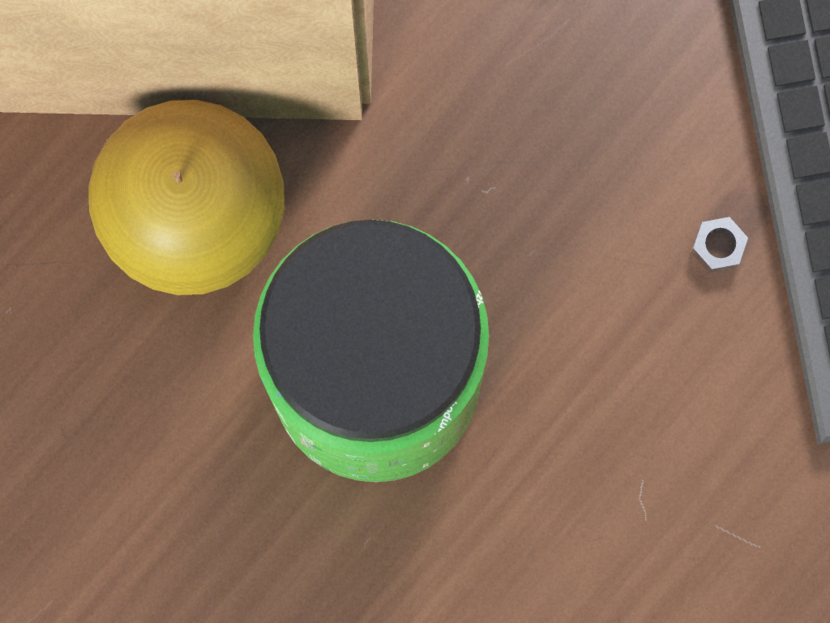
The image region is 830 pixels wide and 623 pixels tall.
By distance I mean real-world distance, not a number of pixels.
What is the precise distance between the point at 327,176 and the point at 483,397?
10.9cm

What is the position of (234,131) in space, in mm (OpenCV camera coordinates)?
(-69, -69, 1002)

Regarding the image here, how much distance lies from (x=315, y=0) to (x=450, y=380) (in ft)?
0.447

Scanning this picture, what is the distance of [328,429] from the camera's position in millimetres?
895

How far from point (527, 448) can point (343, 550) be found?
0.272 ft

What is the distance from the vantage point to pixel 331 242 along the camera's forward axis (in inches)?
35.55

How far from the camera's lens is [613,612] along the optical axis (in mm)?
1034

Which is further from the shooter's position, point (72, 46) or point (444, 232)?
point (444, 232)

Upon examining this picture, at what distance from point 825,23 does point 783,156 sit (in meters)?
0.056

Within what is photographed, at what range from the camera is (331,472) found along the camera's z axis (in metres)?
1.042

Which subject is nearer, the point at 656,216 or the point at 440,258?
the point at 440,258

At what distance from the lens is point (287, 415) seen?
2.998 feet

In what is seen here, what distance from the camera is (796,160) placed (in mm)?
1043

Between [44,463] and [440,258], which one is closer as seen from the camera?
[440,258]

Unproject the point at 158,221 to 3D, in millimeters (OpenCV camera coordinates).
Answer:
(-96, -34, 988)

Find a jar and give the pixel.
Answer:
[372, 348]

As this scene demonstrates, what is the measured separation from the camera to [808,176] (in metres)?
1.044

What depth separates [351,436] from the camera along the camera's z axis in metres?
0.895
